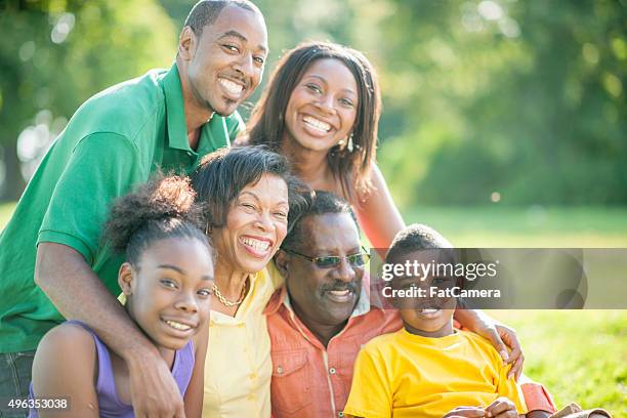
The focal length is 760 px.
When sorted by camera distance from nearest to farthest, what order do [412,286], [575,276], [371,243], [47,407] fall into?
1. [47,407]
2. [412,286]
3. [371,243]
4. [575,276]

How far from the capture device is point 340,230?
153 inches

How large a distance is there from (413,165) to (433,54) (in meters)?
5.28

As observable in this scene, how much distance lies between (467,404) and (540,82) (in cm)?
3012

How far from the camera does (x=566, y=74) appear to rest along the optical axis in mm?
31219

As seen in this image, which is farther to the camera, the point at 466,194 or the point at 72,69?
the point at 466,194

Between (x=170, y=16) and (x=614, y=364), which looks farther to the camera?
(x=170, y=16)

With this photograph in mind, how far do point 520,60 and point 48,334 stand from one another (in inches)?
1247

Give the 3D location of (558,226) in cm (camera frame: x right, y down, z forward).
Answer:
(596, 44, 1853)

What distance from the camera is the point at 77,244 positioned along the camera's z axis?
312 centimetres

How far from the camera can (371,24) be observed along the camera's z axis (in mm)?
37531

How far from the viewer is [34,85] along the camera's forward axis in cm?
2314

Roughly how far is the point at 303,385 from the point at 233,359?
1.42ft

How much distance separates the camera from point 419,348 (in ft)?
12.0

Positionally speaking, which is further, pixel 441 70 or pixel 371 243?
pixel 441 70

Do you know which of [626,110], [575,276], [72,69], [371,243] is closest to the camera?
[371,243]

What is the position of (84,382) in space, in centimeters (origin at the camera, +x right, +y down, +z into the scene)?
(-86, 65, 286)

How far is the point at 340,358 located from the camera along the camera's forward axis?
152 inches

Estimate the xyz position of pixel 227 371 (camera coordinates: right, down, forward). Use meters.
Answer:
(-0.39, 0.75, 3.51)

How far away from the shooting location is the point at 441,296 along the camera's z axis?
3.71 m

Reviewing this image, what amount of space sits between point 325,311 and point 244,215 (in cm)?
68

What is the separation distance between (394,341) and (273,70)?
7.09 ft

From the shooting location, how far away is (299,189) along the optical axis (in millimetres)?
3930
